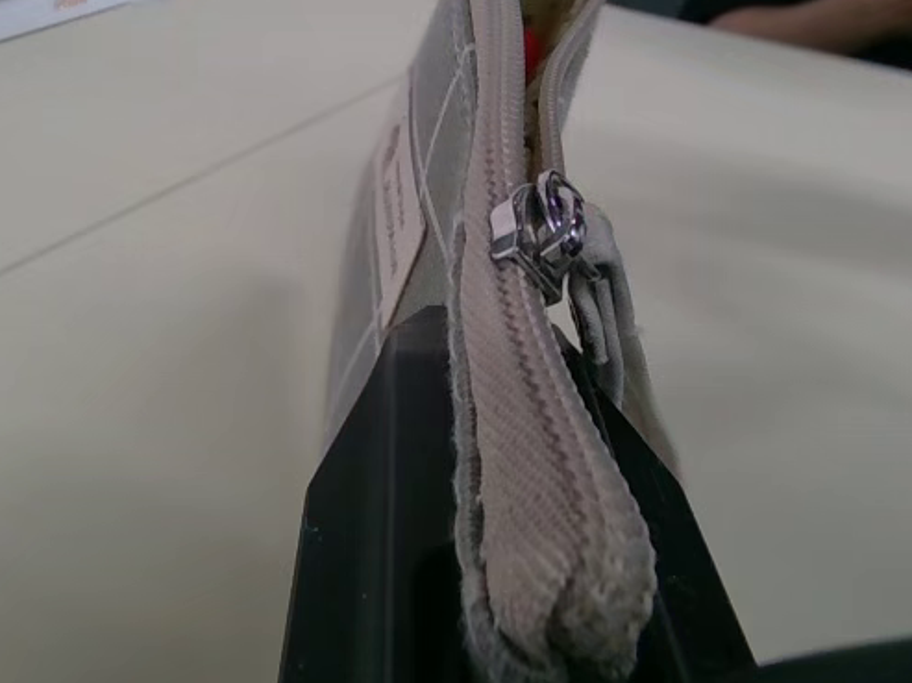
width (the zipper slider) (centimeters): 1.0
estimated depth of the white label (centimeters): 12.3
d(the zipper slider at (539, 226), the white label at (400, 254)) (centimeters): 5.0
